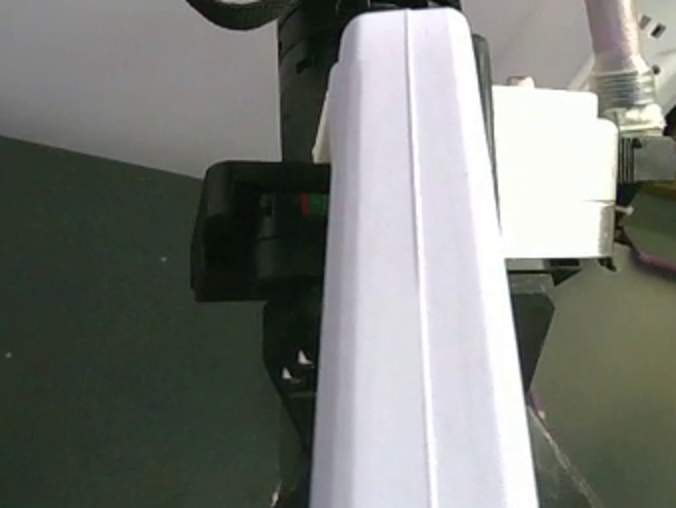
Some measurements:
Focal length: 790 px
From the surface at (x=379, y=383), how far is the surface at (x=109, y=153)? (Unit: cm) The straight-line distance between the surface at (x=379, y=383) and the surface at (x=109, y=153) is 74.6 centimeters.
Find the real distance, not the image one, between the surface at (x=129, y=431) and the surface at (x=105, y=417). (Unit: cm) The Euclidean distance from the surface at (x=129, y=431) to the surface at (x=105, y=417) measures 1.7 centimeters.
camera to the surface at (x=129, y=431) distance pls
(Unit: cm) The distance between the lens and the surface at (x=129, y=431) is 49.5 centimeters.
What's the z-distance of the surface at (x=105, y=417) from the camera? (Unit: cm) Along the camera's viewing axis, the surface at (x=105, y=417) is 49.7 centimeters out.
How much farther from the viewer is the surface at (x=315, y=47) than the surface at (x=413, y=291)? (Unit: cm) The range offset of the surface at (x=315, y=47) beyond the surface at (x=413, y=291) is 14.2 centimeters.
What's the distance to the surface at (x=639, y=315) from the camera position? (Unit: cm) Relative to the camera, the surface at (x=639, y=315) sits at a depth of 72.7 centimeters.
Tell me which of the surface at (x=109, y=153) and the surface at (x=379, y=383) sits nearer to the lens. Between the surface at (x=109, y=153) and the surface at (x=379, y=383), the lens is nearest to the surface at (x=379, y=383).
